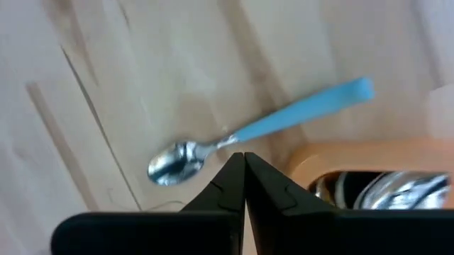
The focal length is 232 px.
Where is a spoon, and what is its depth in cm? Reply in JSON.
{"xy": [213, 145], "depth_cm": 17.0}
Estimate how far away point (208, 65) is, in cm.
16.1
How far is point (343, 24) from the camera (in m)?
0.146
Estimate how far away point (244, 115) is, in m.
0.165
